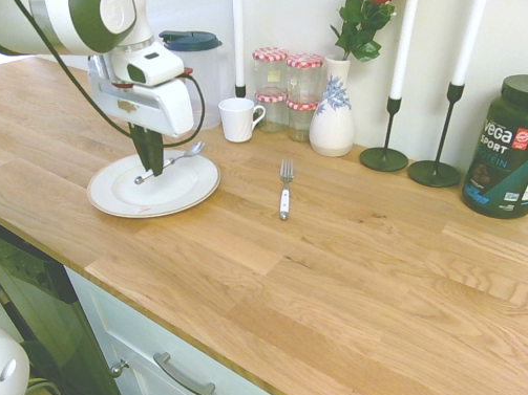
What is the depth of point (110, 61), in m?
0.56
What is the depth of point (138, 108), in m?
0.62
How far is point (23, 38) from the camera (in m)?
0.47
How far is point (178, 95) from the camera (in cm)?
57.8
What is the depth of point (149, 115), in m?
0.61
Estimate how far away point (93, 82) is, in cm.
64.8
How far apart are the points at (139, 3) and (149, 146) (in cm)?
20.7
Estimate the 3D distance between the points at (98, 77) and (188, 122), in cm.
16.8
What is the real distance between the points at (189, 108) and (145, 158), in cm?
14.6
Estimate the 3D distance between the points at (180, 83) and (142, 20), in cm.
9.2
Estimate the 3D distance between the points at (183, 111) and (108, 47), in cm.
13.2
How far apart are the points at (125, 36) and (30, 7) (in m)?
0.10
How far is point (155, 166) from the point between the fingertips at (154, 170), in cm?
2.2
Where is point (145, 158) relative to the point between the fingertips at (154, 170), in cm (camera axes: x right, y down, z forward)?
-0.9, -1.6, -2.2
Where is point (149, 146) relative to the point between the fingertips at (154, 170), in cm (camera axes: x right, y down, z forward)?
0.7, -3.1, -5.1
